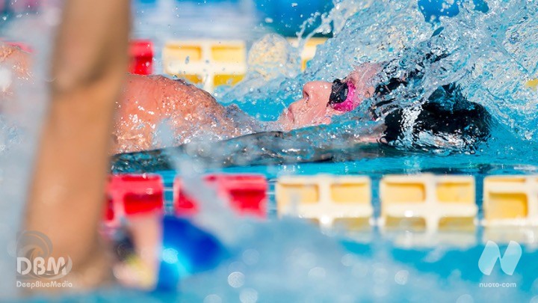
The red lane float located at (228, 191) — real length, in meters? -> Approximately 0.14m.
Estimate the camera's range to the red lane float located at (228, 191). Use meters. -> Approximately 1.71m.
